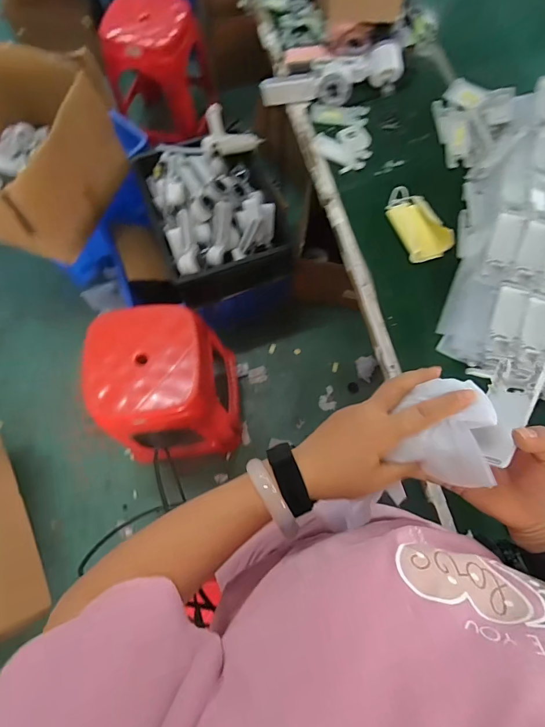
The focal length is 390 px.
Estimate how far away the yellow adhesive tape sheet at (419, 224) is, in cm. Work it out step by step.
Edges: (399, 186), (437, 258)
Actual size ≈ 14.0 cm
Size in pixels = √((437 − 399)² + (258 − 186)²) = 81 px
Depth = focal length × actual size / size in pixels = 390 × 14.0 / 81 = 67.4 cm
